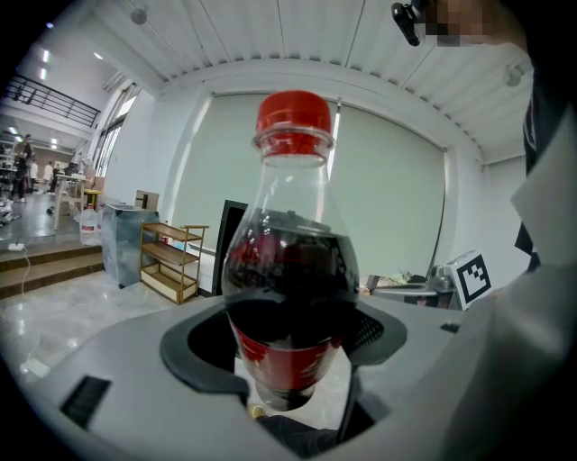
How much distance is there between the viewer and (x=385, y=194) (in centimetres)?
133.5

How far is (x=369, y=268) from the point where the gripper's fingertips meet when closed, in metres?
1.621

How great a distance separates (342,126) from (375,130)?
0.449m

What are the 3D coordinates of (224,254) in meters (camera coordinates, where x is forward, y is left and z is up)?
(0.732, 0.371, -0.147)

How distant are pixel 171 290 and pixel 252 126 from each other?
2063mm

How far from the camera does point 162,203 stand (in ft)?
4.305

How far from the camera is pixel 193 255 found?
131.0 cm

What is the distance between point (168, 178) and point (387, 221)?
8.761ft

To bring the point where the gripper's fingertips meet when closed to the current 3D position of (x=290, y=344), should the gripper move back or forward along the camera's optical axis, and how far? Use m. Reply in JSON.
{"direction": "back", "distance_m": 0.036}

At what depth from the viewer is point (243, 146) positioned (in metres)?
1.453

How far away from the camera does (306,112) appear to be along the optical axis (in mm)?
71

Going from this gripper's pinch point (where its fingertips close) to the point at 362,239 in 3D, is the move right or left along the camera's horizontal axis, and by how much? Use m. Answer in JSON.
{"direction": "right", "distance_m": 0.805}

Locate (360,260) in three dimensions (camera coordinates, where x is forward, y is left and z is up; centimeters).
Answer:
(139.2, -79.7, -35.6)

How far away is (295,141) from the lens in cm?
7.8

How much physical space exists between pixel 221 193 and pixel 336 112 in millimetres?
1744

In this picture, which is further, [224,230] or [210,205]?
[210,205]

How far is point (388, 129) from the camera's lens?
1298 mm

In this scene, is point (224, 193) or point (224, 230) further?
point (224, 193)

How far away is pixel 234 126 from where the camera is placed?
1.449 m

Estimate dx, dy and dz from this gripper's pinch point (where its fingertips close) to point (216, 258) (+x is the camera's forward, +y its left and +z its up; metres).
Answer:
(0.599, 0.414, -0.117)

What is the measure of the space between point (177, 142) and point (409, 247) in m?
3.187

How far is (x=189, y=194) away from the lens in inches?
59.41

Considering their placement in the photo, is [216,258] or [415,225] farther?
[415,225]

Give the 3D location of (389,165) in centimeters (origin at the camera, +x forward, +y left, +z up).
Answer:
(131.6, -120.8, 76.2)

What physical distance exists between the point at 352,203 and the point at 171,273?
2.310 metres
